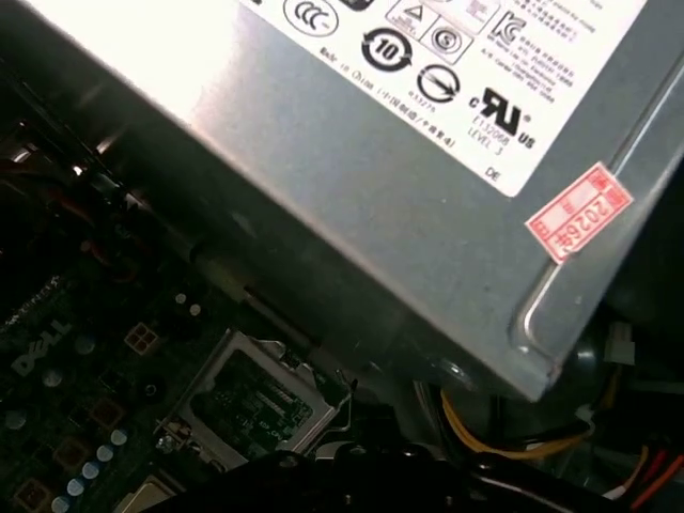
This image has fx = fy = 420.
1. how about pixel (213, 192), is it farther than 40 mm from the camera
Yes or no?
yes
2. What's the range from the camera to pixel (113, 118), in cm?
Looks like 7.8 cm.
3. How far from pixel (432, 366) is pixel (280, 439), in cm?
About 12.5 cm, straight-line.
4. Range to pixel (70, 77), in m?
About 0.072 m from the camera.
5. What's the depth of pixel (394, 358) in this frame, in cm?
8.9 cm from the camera.
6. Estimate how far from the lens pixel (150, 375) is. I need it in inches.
About 6.8 in from the camera.
